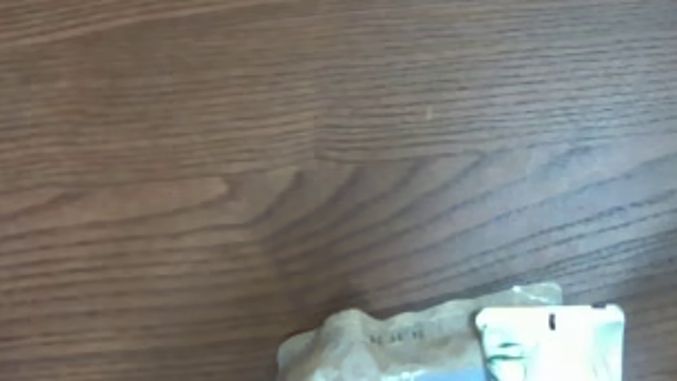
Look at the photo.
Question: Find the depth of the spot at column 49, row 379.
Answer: Depth: 15.1 inches.

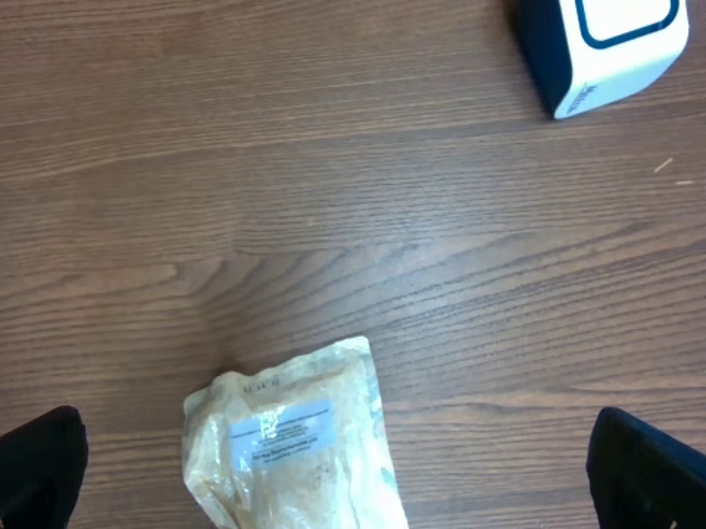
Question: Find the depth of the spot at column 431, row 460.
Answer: Depth: 13.9 inches.

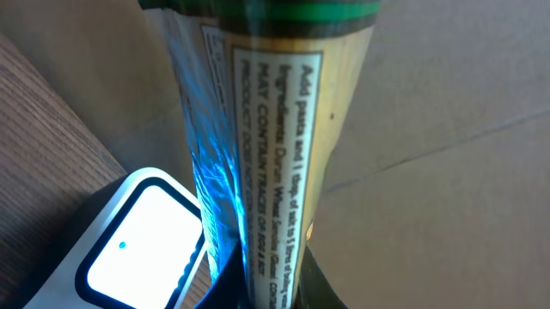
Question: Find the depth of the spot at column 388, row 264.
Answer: Depth: 12.5 inches.

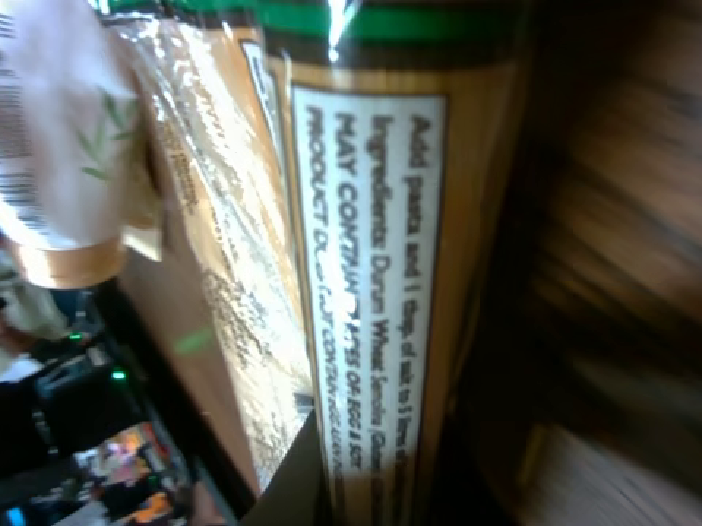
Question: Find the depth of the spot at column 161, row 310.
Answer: Depth: 13.1 inches.

